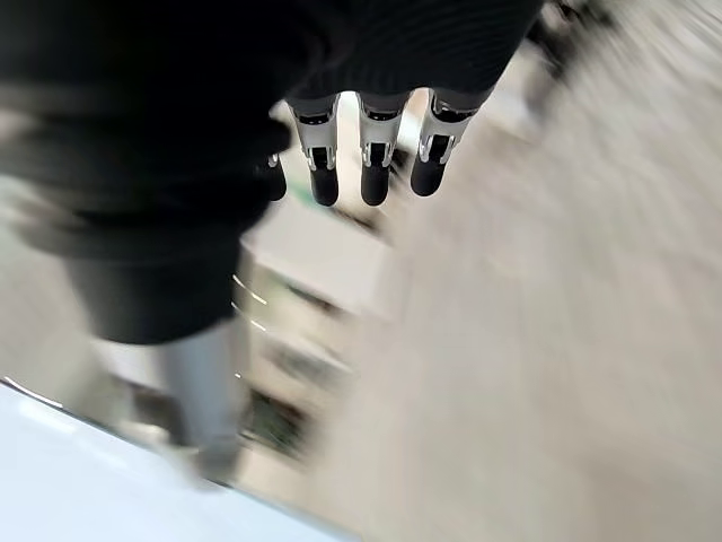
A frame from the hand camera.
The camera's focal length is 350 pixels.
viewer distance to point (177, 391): 88 mm
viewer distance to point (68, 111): 47 mm
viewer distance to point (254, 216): 68 mm
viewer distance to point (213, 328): 80 mm
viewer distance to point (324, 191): 179 mm
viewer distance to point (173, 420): 95 mm
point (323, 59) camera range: 64 mm
